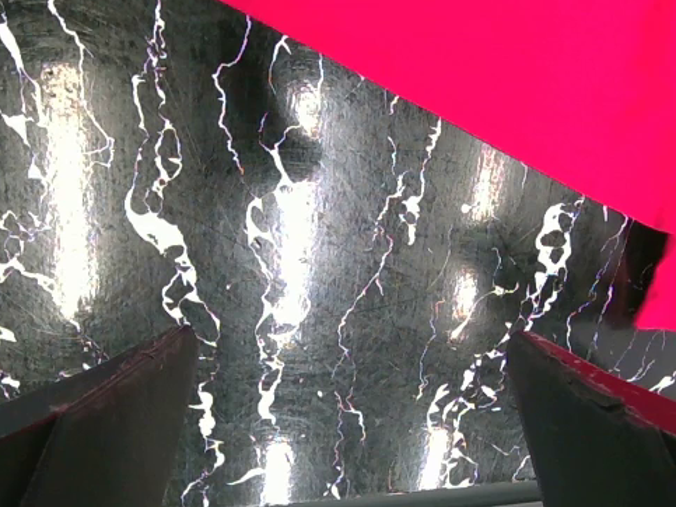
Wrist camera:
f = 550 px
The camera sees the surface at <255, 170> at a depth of 260 mm.
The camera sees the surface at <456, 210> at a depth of 292 mm.
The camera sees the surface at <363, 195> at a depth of 277 mm.
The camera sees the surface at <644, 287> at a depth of 342 mm.
